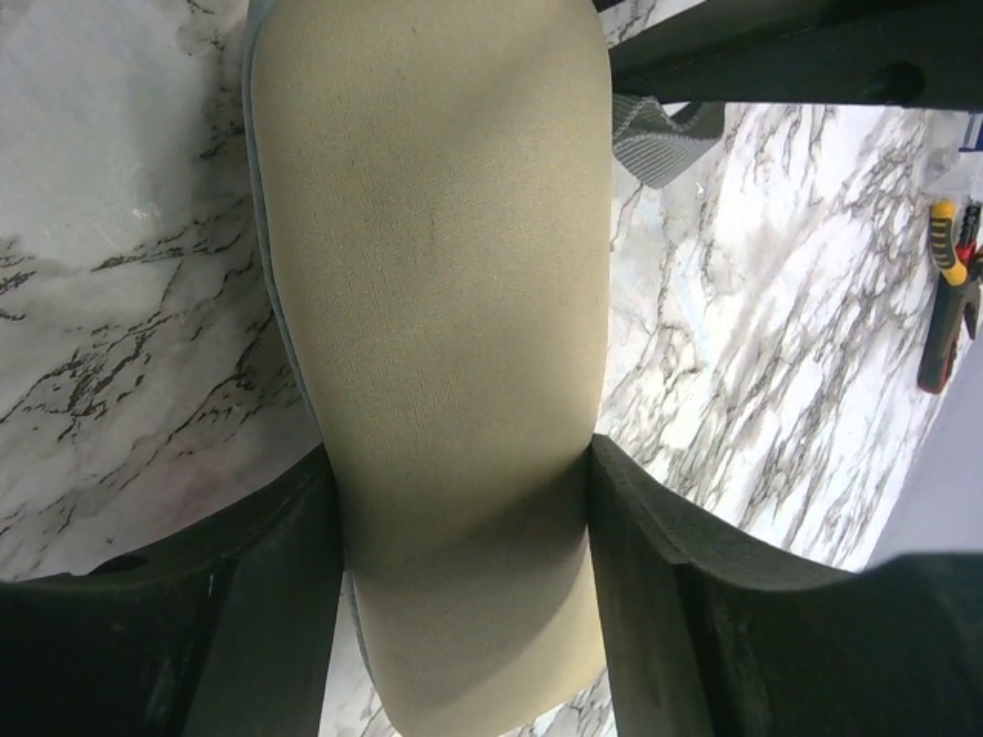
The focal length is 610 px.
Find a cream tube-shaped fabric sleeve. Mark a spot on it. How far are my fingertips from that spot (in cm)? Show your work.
Where the fingertips would meet: pixel (470, 451), depth ~ 14.9 cm
Cream tube-shaped fabric sleeve: pixel (435, 131), depth ~ 9.7 cm
Forward = object depth - fingertip depth = 9.7 - 14.9 = -5.2 cm
Right of the fingertips ~ -0.4 cm
Down from the fingertips ~ -5.8 cm
Distance = sqrt(forward**2 + right**2 + down**2) = sqrt((-5.2)**2 + (-0.4)**2 + (-5.8)**2) = 7.8 cm
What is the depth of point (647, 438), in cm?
26.4
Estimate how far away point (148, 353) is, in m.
0.12
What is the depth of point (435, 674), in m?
0.13
